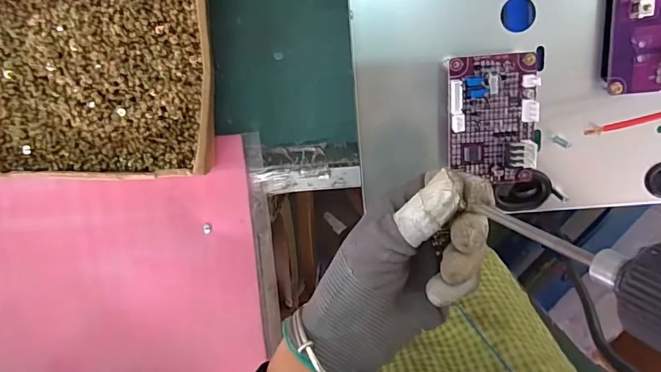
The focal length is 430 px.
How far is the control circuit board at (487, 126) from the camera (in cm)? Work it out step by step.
Opposite edges: (494, 54), (494, 183)
Physical size: about 9.0 cm
Size in the image = 183 - 54 = 129 px
Distance from the camera = focal length * physical size / size in the image = 430 * 9.0 / 129 = 30.0 cm
